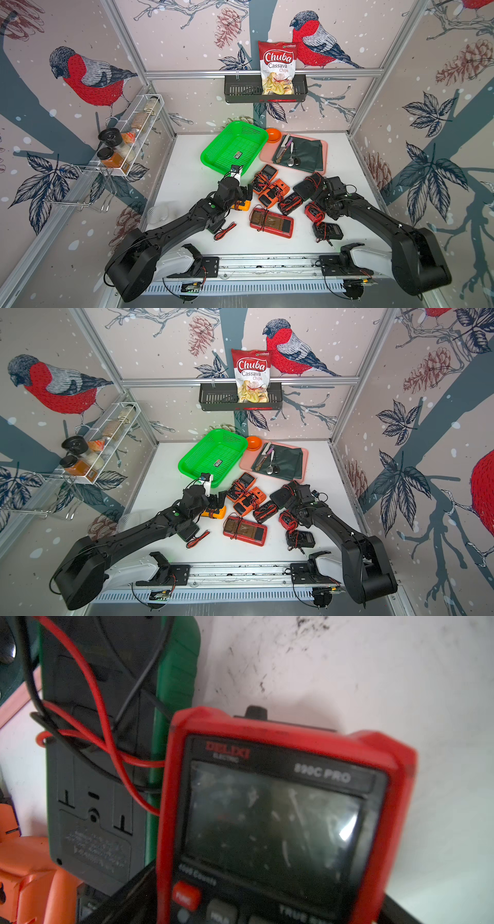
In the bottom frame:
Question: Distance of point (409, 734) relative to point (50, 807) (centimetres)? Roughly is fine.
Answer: 21 cm

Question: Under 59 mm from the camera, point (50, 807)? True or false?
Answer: false

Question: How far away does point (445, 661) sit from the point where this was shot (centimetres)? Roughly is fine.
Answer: 8 cm

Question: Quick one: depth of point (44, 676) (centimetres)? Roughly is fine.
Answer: 9 cm

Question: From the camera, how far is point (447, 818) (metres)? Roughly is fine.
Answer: 0.08 m

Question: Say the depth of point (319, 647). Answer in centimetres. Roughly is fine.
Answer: 9 cm

